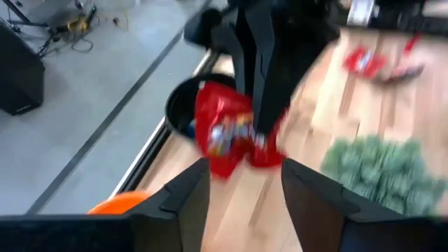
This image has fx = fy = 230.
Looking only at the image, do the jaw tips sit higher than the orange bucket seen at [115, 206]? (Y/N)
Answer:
Y
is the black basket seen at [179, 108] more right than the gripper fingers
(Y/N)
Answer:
N
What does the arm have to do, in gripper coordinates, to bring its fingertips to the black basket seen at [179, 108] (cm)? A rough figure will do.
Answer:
left: 10, then down: 6, then forward: 32
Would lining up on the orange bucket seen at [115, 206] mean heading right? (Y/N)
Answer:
N
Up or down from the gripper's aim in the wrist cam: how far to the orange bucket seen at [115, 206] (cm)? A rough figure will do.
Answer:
down: 14
